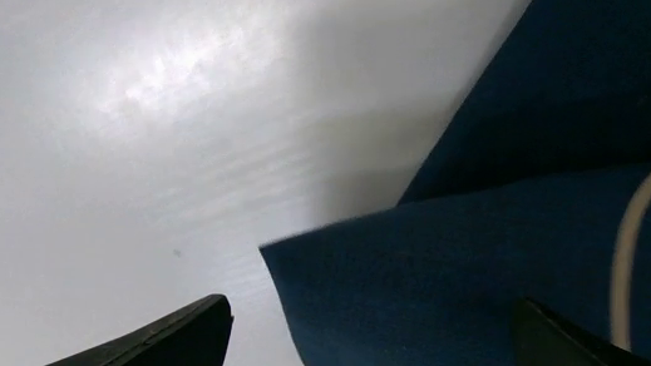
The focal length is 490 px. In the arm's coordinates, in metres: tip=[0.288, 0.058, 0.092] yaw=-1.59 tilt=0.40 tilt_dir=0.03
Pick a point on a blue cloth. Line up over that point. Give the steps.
Blue cloth: at (636, 63)
Spot straight below the gripper: (371, 276)
Offset right in the picture ≈ 0.099 m
Offset up in the picture ≈ 0.063 m
Picture right, in the arm's axes = (cos(yaw), sin(yaw)) = (cos(-1.59), sin(-1.59)) = (-0.019, -1.000)
Picture up, in the arm's axes = (-sin(yaw), cos(yaw)) = (1.000, -0.019)
Move = offset right × picture right + offset up × picture up = 0.099 × (-0.019, -1.000) + 0.063 × (1.000, -0.019) = (0.061, -0.100) m
Goal = tip + move = (0.288, 0.058) + (0.061, -0.100) = (0.349, -0.042) m
Length of the move = √(0.061² + (-0.100)²) = 0.117 m
Lined up before the move (within 0.02 m)? 0.117 ≥ 0.02, so no
